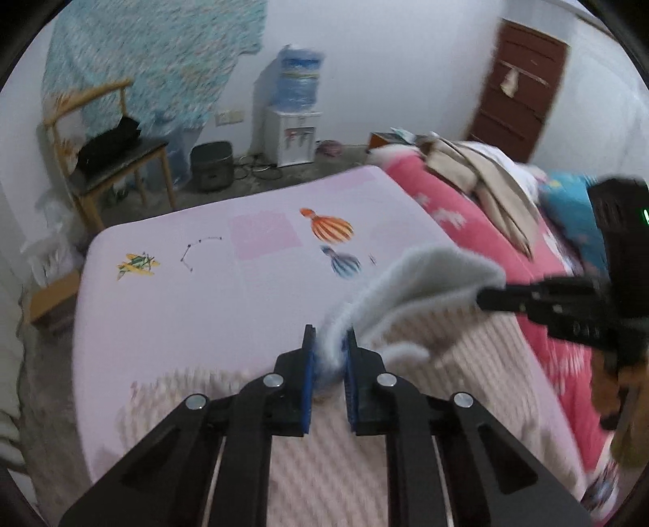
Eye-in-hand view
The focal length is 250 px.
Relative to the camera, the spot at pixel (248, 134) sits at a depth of 137.4 cm.
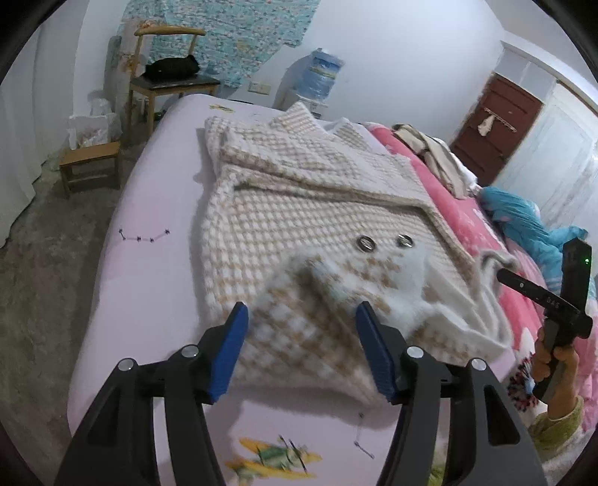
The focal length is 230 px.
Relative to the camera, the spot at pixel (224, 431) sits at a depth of 11.7 cm.
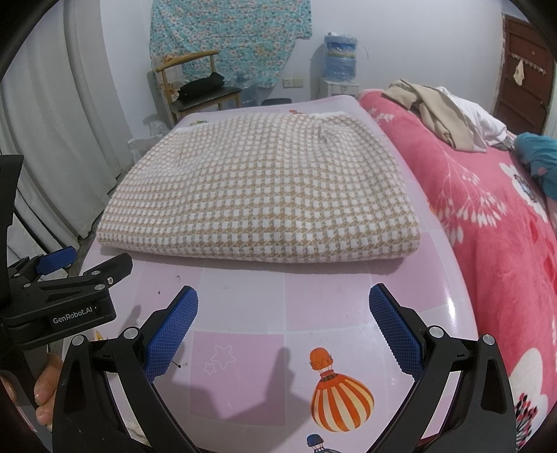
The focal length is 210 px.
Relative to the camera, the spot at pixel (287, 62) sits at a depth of 135.0 cm.
